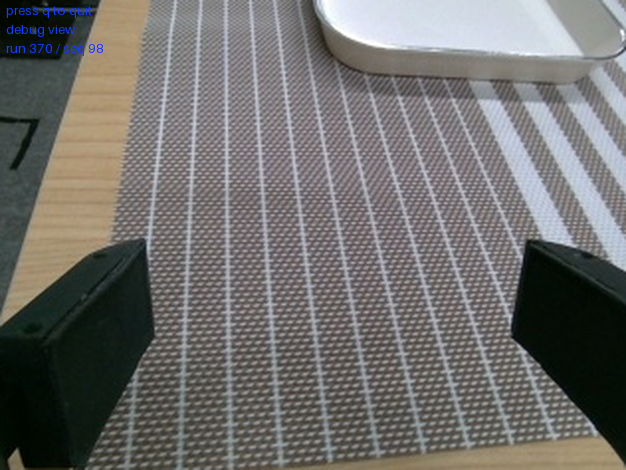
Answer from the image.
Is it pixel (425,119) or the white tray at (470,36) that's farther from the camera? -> The white tray at (470,36) lies farther out.
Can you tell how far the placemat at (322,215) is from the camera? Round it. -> I'd say 15 centimeters.
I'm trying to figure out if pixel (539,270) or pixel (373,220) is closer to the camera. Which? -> Pixel (539,270) sits closer.
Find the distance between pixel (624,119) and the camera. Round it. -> Close to 21 centimeters.
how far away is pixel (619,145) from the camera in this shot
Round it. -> I'd say 19 centimeters.
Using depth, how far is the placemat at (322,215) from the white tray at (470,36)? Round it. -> About 15 centimeters apart.
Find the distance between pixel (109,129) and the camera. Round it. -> Close to 16 centimeters.
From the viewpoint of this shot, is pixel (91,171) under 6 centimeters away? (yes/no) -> no
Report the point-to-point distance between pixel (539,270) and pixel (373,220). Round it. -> I get 7 centimeters.
